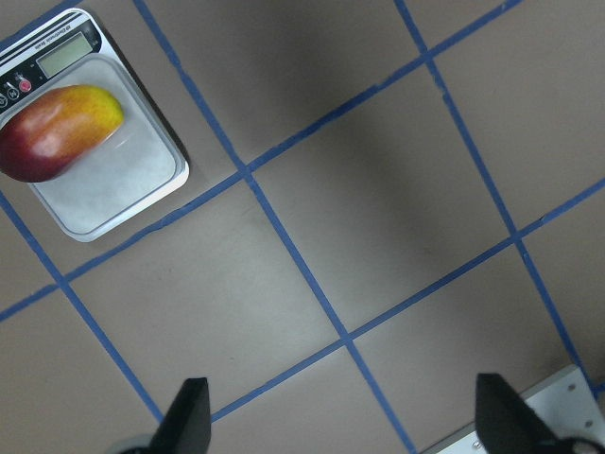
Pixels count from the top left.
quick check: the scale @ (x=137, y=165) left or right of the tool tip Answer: Left
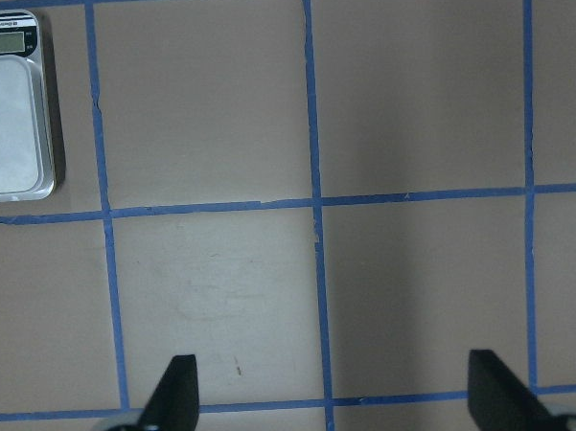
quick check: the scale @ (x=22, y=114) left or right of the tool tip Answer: Left
